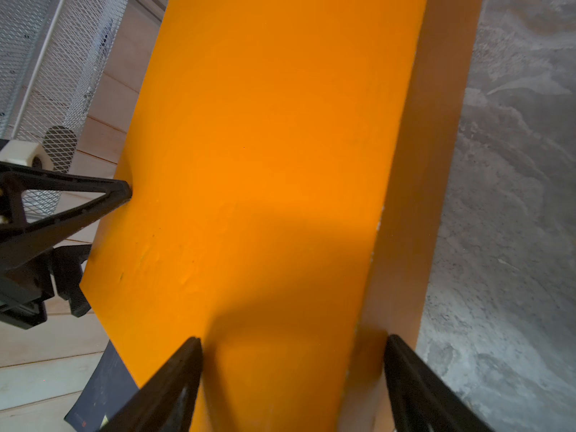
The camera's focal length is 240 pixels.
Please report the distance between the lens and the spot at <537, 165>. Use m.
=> The depth is 0.136 m.
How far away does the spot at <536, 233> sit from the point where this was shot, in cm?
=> It's about 13.1 cm away.
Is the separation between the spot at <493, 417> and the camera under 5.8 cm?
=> No
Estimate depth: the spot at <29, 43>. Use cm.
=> Its depth is about 30.5 cm.
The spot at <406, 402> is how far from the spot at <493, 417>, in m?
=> Best guess: 0.101 m.
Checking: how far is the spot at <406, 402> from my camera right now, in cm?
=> Close to 7.5 cm.
